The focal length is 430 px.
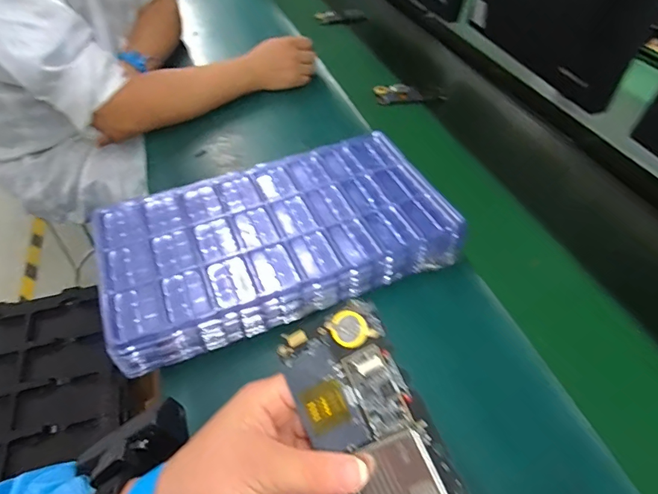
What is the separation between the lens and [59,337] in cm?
78.8

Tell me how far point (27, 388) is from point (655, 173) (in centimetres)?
105.8

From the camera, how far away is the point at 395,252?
471mm

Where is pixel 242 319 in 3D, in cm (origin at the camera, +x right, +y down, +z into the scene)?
(-8.6, 7.2, 42.9)

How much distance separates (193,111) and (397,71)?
0.566 m

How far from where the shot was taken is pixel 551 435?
1.221 feet

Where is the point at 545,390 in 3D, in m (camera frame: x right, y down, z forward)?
(0.194, 0.129, 0.399)

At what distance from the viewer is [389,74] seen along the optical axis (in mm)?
1098

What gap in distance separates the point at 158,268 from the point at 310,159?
243 millimetres

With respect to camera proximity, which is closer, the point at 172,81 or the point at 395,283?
the point at 395,283

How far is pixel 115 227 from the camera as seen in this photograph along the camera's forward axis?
1.654ft

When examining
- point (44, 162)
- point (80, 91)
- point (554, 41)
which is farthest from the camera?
point (44, 162)

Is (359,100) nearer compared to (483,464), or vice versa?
(483,464)

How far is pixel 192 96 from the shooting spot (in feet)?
2.390

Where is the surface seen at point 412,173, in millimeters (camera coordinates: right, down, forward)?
(106, -93, 558)

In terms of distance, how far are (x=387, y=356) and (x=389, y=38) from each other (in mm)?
1022

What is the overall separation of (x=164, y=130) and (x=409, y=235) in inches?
18.57

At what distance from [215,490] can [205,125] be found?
632mm

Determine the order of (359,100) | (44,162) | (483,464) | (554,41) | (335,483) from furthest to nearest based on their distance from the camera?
1. (359,100)
2. (44,162)
3. (554,41)
4. (483,464)
5. (335,483)

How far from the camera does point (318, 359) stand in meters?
0.256

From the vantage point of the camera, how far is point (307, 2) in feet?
3.956

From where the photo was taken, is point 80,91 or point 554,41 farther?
point 554,41

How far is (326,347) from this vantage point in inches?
10.10
